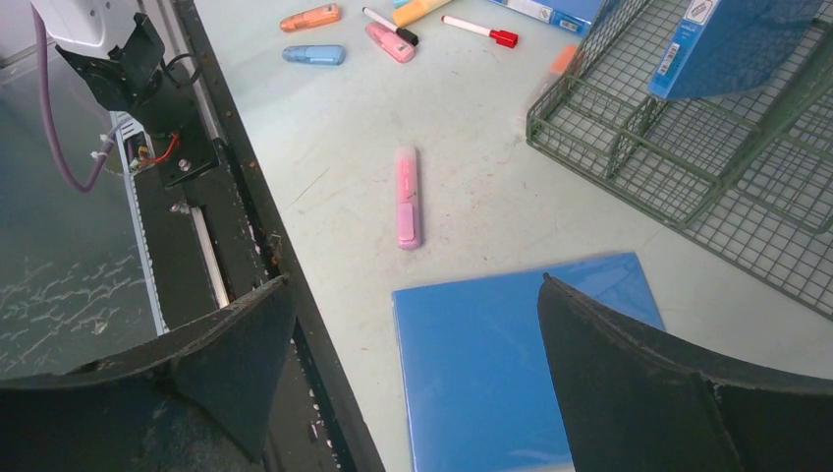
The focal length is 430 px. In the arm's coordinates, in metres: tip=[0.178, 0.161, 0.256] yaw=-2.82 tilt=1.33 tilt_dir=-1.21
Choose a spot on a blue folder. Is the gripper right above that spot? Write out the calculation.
Blue folder: pixel (484, 415)
Spot straight below the gripper: (462, 371)
Offset right in the picture ≈ 0.018 m
Offset up in the picture ≈ -0.035 m
Picture right, in the arm's axes = (cos(yaw), sin(yaw)) = (cos(-2.82), sin(-2.82)) = (-0.949, -0.316)
Picture up, in the arm's axes = (-sin(yaw), cos(yaw)) = (0.316, -0.949)
Move = offset right × picture right + offset up × picture up = 0.018 × (-0.949, -0.316) + (-0.035) × (0.316, -0.949) = (-0.028, 0.028) m
Target = tip + move = (0.178, 0.161) + (-0.028, 0.028) = (0.150, 0.189) m
Length of the move = √((-0.028)² + 0.028²) = 0.040 m
Lined up (within 0.02 m)? 0.040 ≥ 0.02, so no
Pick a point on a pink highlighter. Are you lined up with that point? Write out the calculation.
Pink highlighter: pixel (409, 238)
Spot straight below the gripper: (462, 371)
Offset right in the picture ≈ -0.046 m
Offset up in the picture ≈ 0.125 m
Picture right, in the arm's axes = (cos(yaw), sin(yaw)) = (cos(-2.82), sin(-2.82)) = (-0.949, -0.316)
Picture up, in the arm's axes = (-sin(yaw), cos(yaw)) = (0.316, -0.949)
Move = offset right × picture right + offset up × picture up = -0.046 × (-0.949, -0.316) + 0.125 × (0.316, -0.949) = (0.083, -0.104) m
Target = tip + move = (0.178, 0.161) + (0.083, -0.104) = (0.261, 0.057) m
Length of the move = √(0.083² + (-0.104)²) = 0.133 m
Lined up (within 0.02 m)? 0.133 ≥ 0.02, so no
